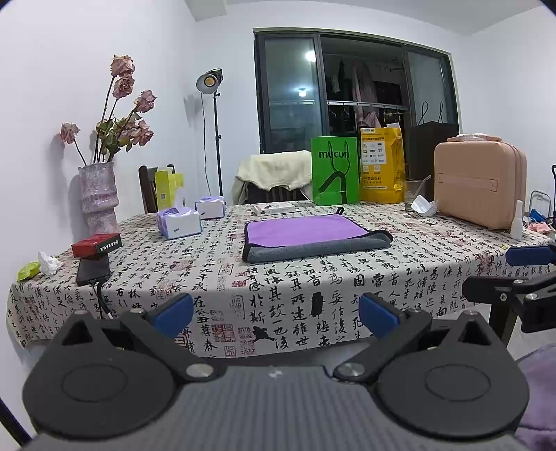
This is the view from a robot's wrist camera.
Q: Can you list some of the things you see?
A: I see flowers in a vase, a patterned tablecloth, a purple cloth or mat with a dark border, a suitcase-like case, and green and yellow bags or boxes.
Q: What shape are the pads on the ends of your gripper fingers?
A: Rounded.
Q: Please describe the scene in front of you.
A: I'm looking at a long table against white walls, covered with a black-and-white printed cloth and holding various items. Behind it is a dark-framed glass opening with some clothing visible through it. Two dark gripper fingers are in the foreground.
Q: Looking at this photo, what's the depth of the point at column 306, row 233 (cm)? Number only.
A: 60.1
